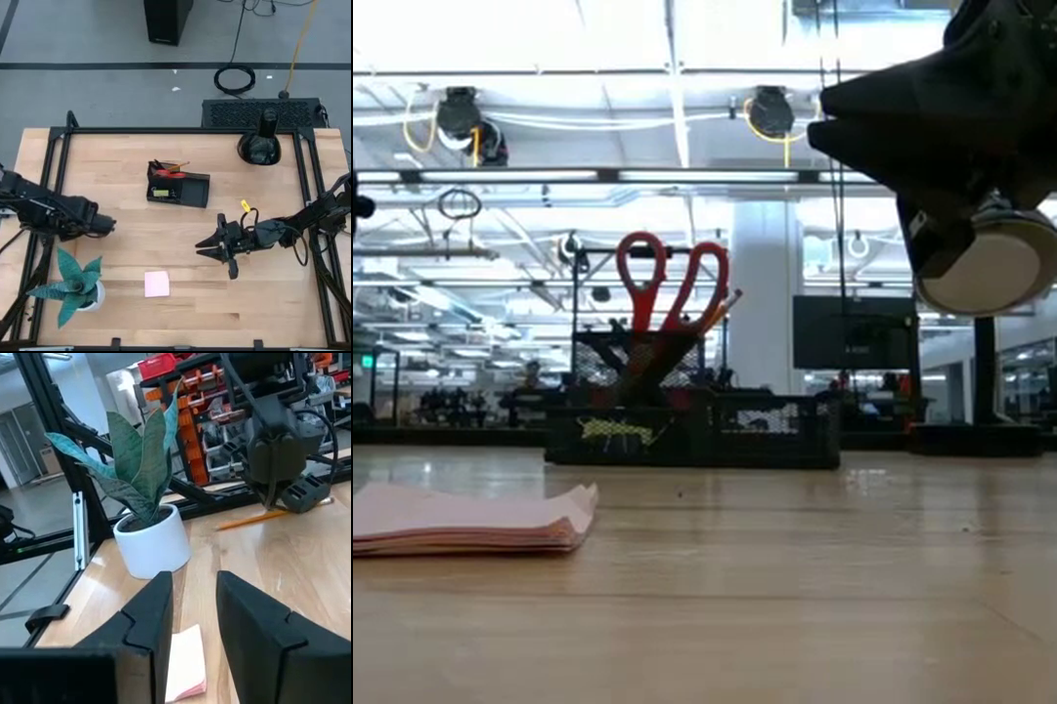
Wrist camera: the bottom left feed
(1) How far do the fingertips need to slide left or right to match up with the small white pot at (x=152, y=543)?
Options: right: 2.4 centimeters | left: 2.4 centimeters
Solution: left: 2.4 centimeters
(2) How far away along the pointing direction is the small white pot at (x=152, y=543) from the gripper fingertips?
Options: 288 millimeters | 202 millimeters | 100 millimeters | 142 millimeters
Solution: 288 millimeters
